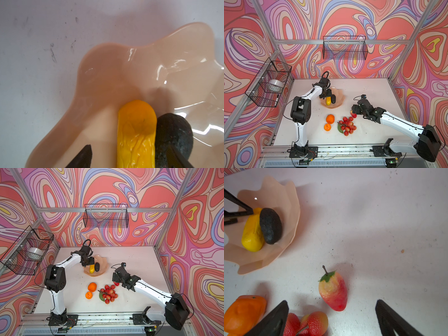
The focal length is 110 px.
how far the black avocado near [173, 130] from gripper fingers
In inches, please.
Answer:
about 2.4 in
Using the camera on my hand, how far up or down is the peach fruit bowl near [188, 65] from where I point (inches)?
Answer:
up by 2.3 in
Which direction and how far sideways to align the fingertips with the yellow fruit near [136, 138] (inches)?
Answer:
right by 0.4 in
Along the gripper's pointing direction, how far is the fingertip plane from the yellow fruit near [136, 138] (inches)?
Answer:
about 0.6 in
Suppose you drive the end effector forward by 2 in. Would you still come up short of the peach fruit bowl near [188, 65]? Write 1 for yes and 0 for no.
Answer:
1
